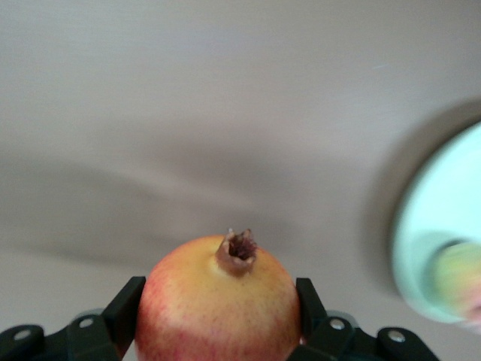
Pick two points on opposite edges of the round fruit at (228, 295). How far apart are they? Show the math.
Actual span ≈ 6.9 cm
Edges: (142, 295), (297, 295)
Apparent span = 297 - 142 = 155 px
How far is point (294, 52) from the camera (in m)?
0.218
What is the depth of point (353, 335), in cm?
10.3
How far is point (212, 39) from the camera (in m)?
0.205
